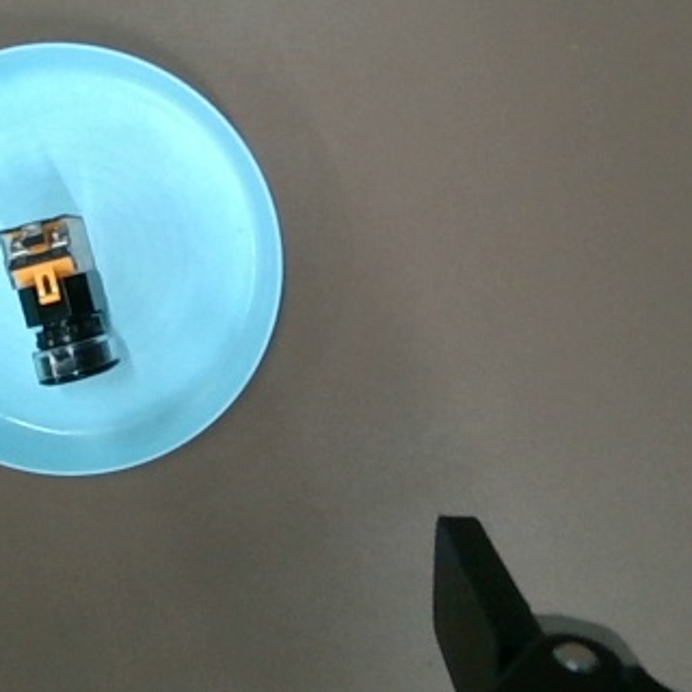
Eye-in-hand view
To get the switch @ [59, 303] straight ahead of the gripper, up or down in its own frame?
Shift up.

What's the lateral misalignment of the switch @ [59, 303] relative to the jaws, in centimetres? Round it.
Maybe 6 cm to the left.

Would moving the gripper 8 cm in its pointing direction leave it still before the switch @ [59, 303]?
Yes

